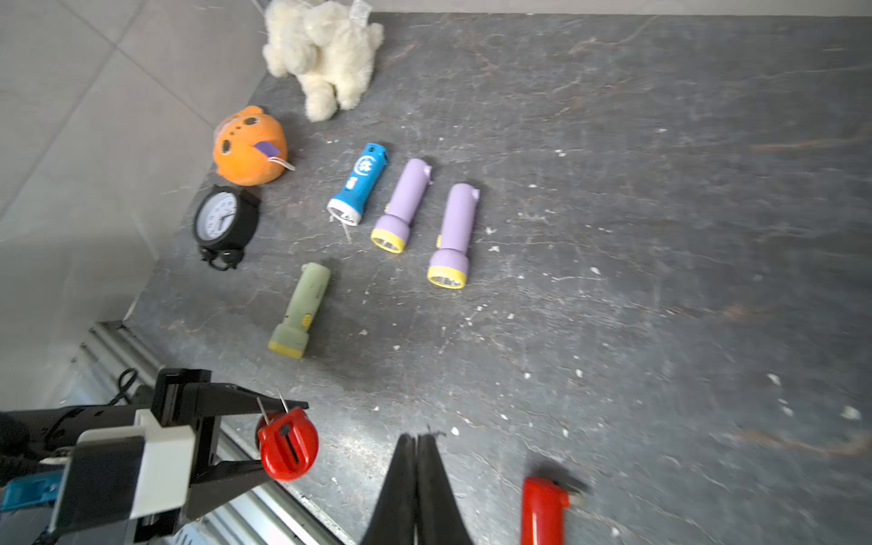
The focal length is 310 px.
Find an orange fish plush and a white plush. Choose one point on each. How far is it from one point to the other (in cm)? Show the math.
Orange fish plush: at (250, 152), depth ≈ 46.8 cm
White plush: at (319, 46), depth ≈ 46.6 cm
Difference across the image ≈ 18.4 cm
Depth difference = 46.8 - 46.6 = 0.2 cm
Distance = sqrt(difference across the image^2 + depth difference^2) = sqrt(18.4^2 + 0.2^2) = 18.4 cm
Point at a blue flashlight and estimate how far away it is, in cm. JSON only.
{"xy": [346, 205], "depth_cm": 42.3}
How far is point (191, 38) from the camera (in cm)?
59.7
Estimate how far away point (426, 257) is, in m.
0.407
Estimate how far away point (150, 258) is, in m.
0.647
